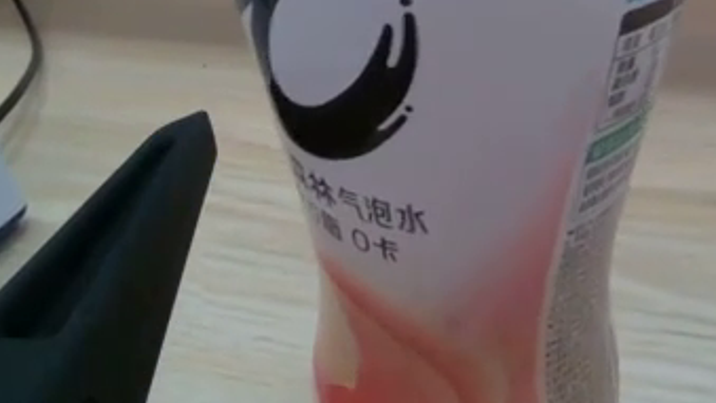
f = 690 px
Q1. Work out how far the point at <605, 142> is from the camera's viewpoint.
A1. 8.8 centimeters

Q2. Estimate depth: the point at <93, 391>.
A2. 8.4 centimeters

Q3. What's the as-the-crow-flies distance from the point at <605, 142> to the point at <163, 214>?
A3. 6.2 centimeters

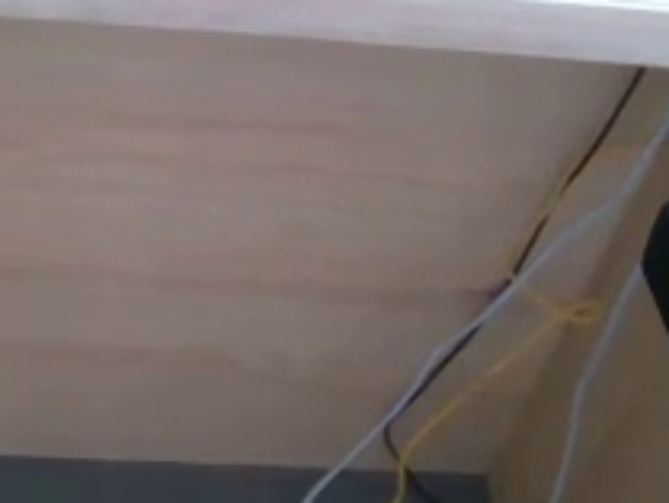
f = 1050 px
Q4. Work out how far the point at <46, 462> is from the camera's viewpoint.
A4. 115.5 centimeters

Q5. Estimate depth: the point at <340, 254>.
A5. 100.1 centimeters

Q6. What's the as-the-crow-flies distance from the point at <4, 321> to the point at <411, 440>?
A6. 47.8 centimeters

